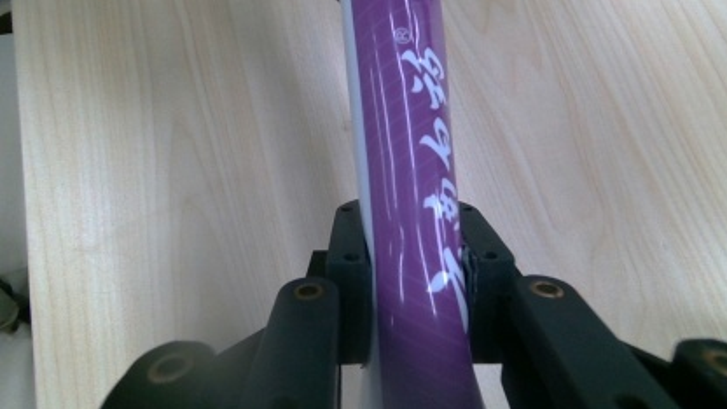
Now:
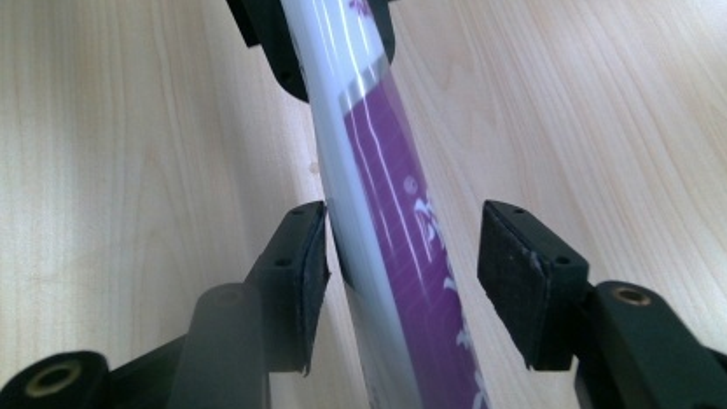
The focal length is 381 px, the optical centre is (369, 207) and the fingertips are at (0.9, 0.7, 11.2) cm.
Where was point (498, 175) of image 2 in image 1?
[547, 124]
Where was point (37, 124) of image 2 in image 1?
[67, 98]
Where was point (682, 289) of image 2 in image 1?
out of view
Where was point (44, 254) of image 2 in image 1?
[85, 226]
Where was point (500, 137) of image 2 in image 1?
[548, 81]
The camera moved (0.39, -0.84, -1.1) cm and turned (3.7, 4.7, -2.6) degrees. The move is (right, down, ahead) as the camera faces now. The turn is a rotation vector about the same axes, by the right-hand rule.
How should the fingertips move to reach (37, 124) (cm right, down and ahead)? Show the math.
In image 1: (67, 98)
Lens distortion: small, but there's too little parallax to triangulate reliably
Estimated depth ~ 18.6 cm
Right of the camera ~ -16.4 cm
Down from the camera ~ -4.1 cm
From the fingertips = (right, down, depth) - fingertips = (-16.4, -4.1, 18.6) - (0.9, 0.7, 11.2) = (-17.3, -4.8, 7.4) cm
Between the fingers? no
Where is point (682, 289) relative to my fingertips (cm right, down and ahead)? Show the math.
In image 1: out of view, so can't triangulate
Estimated depth ~ 20.8 cm
Right of the camera ~ 17.3 cm
Down from the camera ~ 4.5 cm
From the fingertips = (right, down, depth) - fingertips = (17.3, 4.5, 20.8) - (0.9, 0.7, 11.2) = (16.4, 3.8, 9.6) cm
Between the fingers? no
